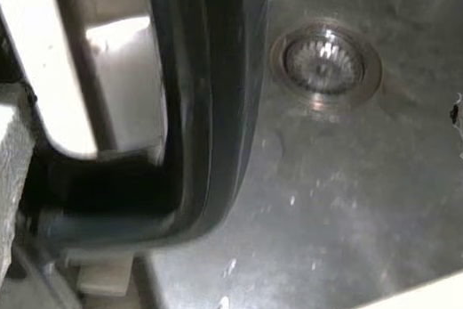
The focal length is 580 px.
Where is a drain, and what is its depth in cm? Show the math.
Position in the image: (323, 60)
Edges: (287, 32), (367, 97)
Apparent size = √((367 - 287)² + (97 - 32)²) = 103 px
Physical size ≈ 11.1 cm
Depth = focal length × physical size / apparent size = 580 × 11.1 / 103 = 62.5 cm
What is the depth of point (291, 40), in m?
0.625
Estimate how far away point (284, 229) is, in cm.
50.9
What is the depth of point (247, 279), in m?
0.485
